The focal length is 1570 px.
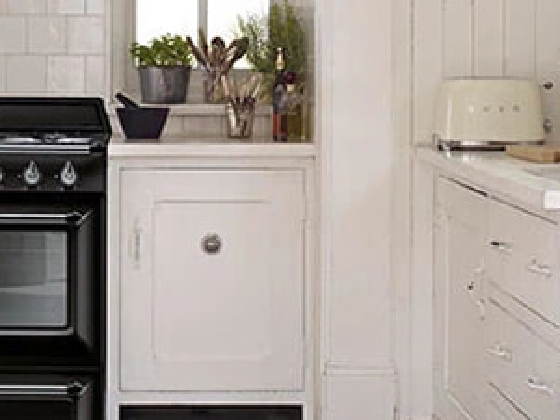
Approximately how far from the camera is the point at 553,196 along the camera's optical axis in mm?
2968

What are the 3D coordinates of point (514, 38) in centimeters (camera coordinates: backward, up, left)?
(-438, 47, -64)

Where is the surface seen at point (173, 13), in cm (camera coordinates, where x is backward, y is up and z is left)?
(-538, 67, 36)

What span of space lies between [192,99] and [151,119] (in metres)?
0.53

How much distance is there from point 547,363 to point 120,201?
5.97ft

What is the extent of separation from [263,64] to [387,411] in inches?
47.8

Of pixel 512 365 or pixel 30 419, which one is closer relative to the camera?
pixel 512 365

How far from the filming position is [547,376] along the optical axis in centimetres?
308

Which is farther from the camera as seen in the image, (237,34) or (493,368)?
(237,34)

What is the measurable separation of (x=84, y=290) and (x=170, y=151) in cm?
47

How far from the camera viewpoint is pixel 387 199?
14.6 feet

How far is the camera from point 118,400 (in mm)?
4643

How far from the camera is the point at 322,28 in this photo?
4429 millimetres

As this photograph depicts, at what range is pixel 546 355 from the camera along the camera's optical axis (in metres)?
3.10

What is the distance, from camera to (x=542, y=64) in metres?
4.38

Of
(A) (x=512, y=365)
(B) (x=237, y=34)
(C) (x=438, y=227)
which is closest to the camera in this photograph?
(A) (x=512, y=365)

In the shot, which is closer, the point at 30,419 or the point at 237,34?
the point at 30,419

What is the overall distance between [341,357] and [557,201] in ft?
5.28

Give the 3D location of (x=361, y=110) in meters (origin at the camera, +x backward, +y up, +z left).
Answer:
(-4.43, 0.28, -0.23)

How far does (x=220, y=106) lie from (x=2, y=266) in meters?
1.07

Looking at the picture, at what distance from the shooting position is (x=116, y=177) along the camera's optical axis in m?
4.56

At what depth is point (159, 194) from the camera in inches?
181

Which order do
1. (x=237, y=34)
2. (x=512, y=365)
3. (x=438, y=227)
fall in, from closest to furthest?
(x=512, y=365)
(x=438, y=227)
(x=237, y=34)
